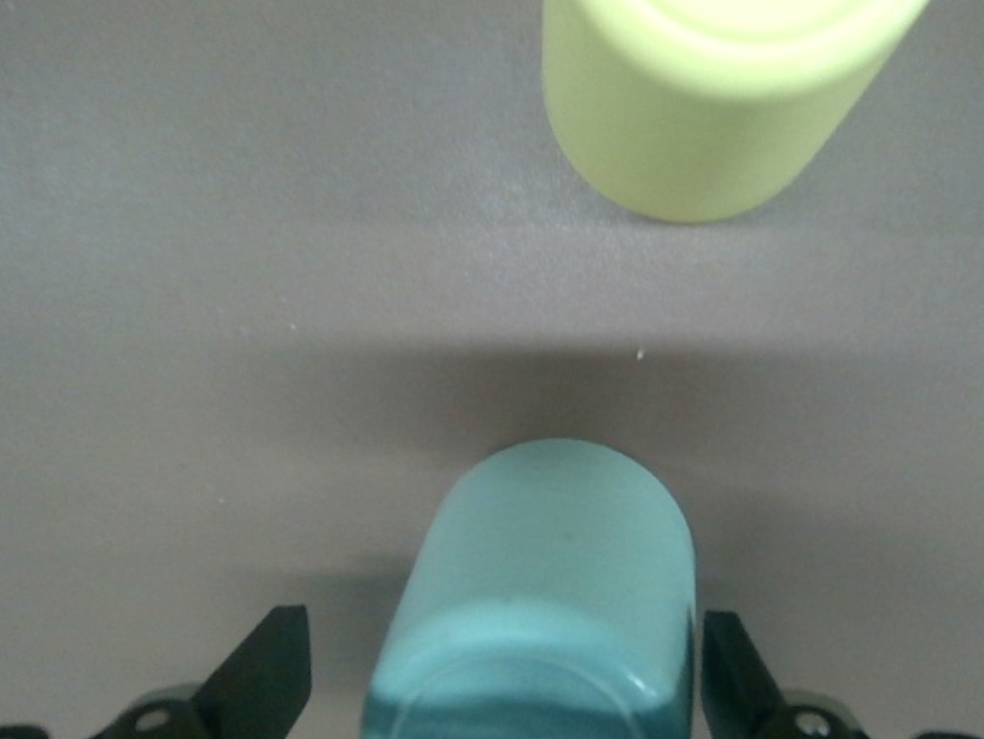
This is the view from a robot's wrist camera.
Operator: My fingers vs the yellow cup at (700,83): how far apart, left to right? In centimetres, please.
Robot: Right by 3.1 centimetres.
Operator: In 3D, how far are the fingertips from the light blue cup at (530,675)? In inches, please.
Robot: About 2.5 inches.
